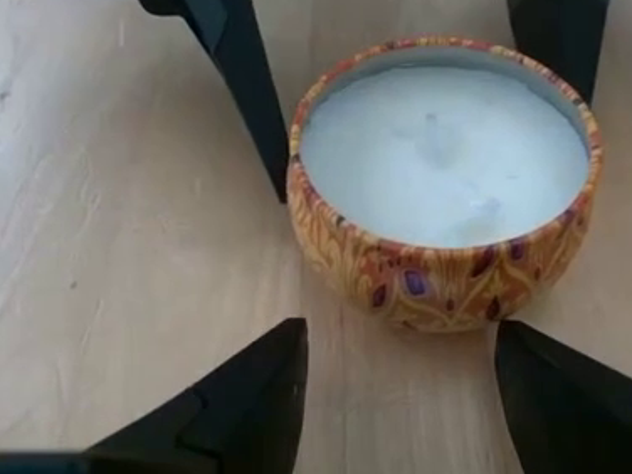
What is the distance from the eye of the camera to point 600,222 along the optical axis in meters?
0.130

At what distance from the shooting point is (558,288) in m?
0.122

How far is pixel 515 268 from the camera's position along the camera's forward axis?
91 mm

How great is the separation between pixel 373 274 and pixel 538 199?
33 millimetres

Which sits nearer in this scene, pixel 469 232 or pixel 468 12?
pixel 469 232

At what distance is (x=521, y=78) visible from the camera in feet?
0.371

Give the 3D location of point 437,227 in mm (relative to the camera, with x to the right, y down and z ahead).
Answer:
(22, -2, 97)

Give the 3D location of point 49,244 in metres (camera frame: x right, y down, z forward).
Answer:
(-0.066, 0.002, 0.143)

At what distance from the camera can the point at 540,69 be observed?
0.360ft

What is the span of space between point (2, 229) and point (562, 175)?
13.5 cm

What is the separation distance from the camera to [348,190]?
103 mm

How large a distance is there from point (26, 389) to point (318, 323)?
64 mm

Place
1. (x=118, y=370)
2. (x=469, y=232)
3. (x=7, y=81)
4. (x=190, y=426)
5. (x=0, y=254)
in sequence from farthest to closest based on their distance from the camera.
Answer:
1. (x=7, y=81)
2. (x=0, y=254)
3. (x=118, y=370)
4. (x=469, y=232)
5. (x=190, y=426)

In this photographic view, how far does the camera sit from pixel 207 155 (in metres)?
0.156

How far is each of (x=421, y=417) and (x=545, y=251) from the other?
0.137 ft

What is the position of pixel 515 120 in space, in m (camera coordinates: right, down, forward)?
(0.040, -0.024, 0.109)

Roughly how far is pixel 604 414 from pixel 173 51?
0.166 meters

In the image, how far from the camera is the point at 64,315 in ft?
0.429

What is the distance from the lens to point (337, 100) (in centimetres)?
11.6

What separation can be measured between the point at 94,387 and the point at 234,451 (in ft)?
0.227

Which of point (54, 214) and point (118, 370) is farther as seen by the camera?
point (54, 214)

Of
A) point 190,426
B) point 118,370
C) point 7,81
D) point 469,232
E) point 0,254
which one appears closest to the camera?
point 190,426

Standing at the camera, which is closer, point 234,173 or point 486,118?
point 486,118
